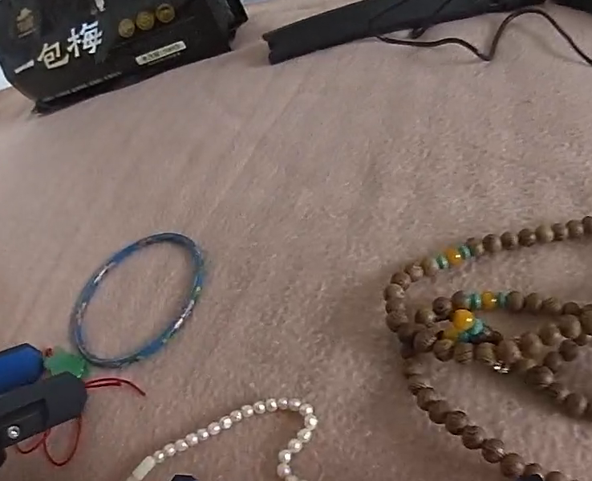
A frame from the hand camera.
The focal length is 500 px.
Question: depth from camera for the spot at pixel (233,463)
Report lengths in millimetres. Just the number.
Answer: 139

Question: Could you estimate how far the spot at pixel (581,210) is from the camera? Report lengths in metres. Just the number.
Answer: 0.165

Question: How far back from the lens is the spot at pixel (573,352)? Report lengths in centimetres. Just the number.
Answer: 12.5

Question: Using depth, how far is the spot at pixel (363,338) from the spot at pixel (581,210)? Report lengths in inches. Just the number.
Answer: 3.8

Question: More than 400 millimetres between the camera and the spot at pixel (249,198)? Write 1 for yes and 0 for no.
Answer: 0

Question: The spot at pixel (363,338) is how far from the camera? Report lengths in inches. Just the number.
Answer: 6.1

